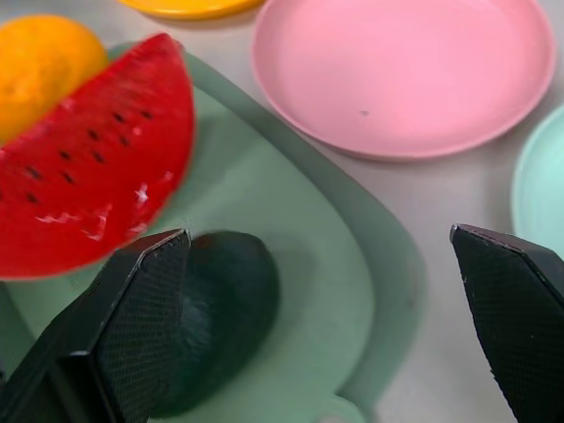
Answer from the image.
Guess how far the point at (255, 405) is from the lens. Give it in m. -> The depth is 0.184 metres.
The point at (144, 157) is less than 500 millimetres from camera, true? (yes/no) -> yes
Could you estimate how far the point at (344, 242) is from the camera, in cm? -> The point at (344, 242) sits about 21.6 centimetres away.
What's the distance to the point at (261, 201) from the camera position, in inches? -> 9.3 inches, roughly.
